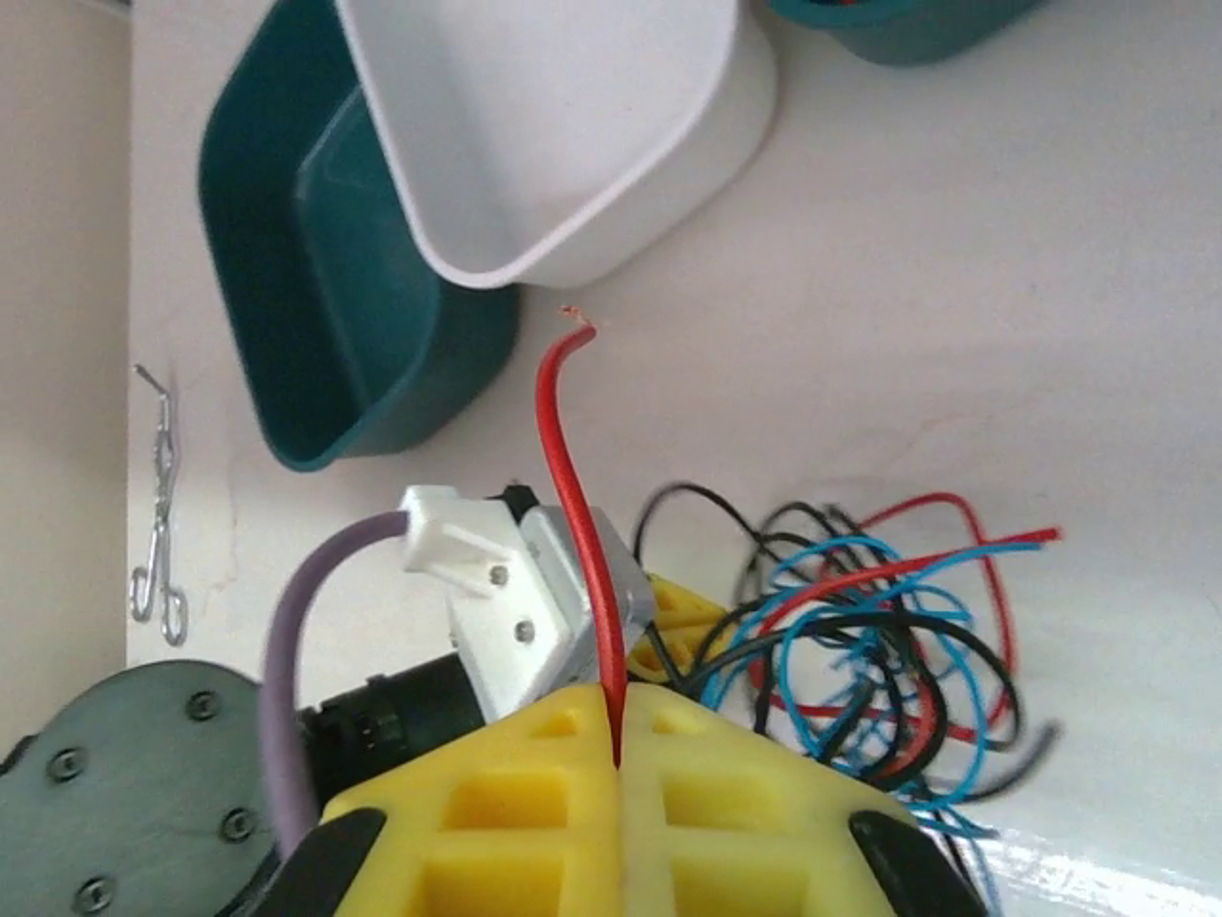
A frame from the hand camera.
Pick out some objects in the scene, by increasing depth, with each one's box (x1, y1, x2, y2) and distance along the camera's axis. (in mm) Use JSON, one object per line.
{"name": "white plastic container", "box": [338, 0, 775, 288], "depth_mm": 366}
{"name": "dark green plastic container", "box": [199, 0, 519, 470], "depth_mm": 463}
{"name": "metal scissors", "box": [128, 365, 189, 648], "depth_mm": 645}

